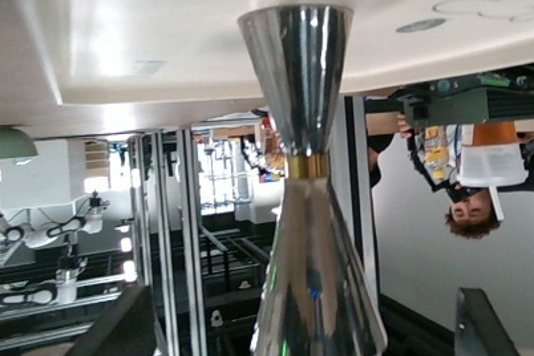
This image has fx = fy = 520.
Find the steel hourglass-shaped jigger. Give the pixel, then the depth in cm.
306,185, 17 cm

